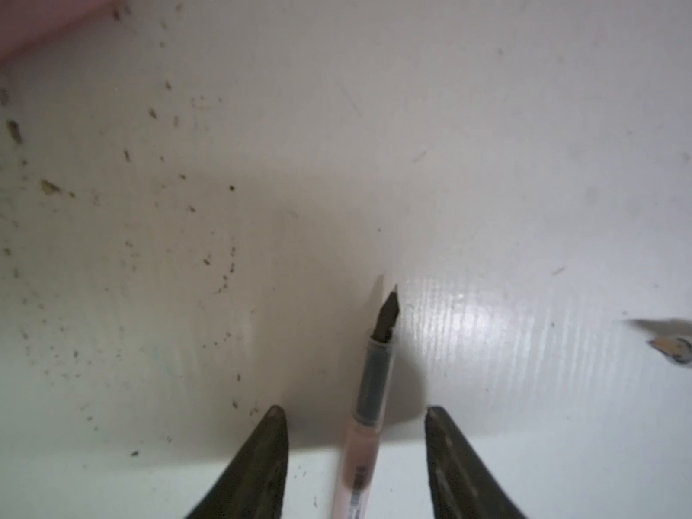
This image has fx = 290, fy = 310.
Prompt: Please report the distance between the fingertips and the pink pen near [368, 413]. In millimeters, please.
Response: Roughly 6 mm

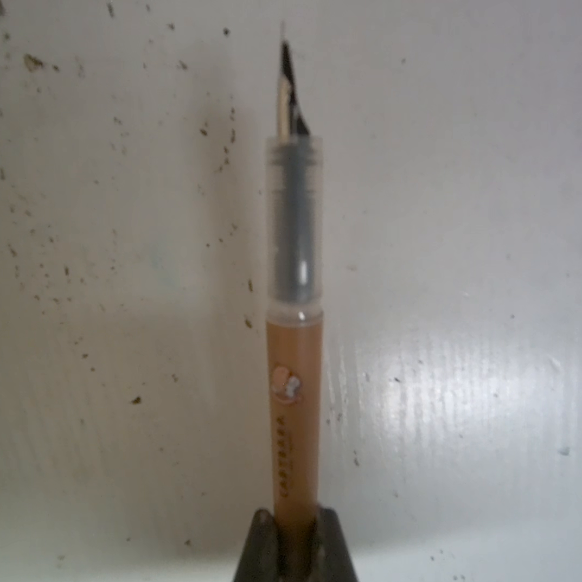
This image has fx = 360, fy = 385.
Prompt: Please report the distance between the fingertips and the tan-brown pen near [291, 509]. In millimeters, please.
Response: Roughly 13 mm

